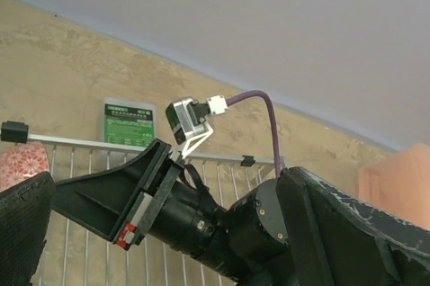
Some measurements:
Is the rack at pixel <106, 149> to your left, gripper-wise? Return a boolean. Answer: True
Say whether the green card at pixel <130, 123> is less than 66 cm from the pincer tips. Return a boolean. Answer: True
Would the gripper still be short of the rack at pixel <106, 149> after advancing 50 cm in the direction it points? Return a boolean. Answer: False
